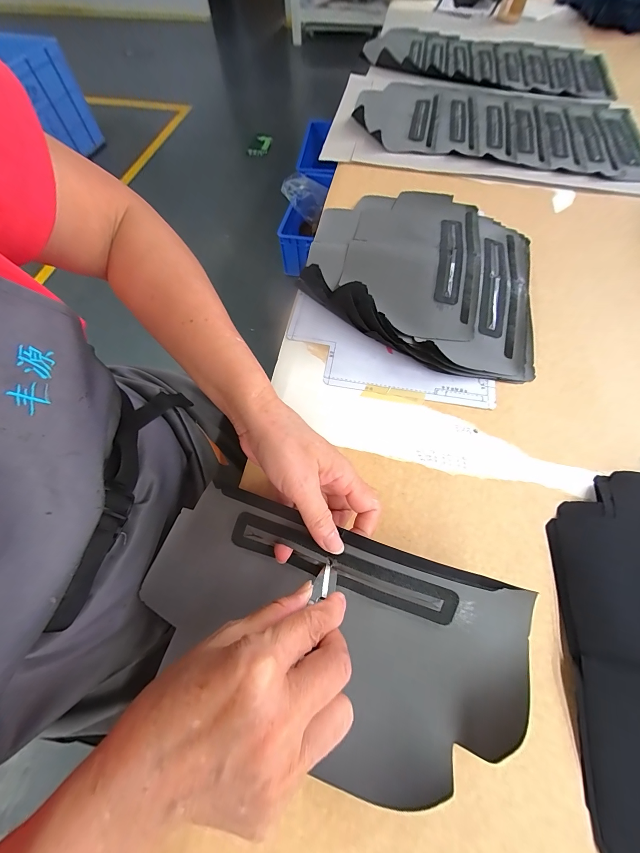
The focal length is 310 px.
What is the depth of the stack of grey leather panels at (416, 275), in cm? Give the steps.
Opposite edges: (299, 275), (534, 358)
Physical size ≈ 33.6 cm
Size in the image = √((534 - 299)² + (358 - 275)²) = 249 px
Distance = focal length · physical size / size in the image = 310 · 33.6 / 249 = 41.8 cm
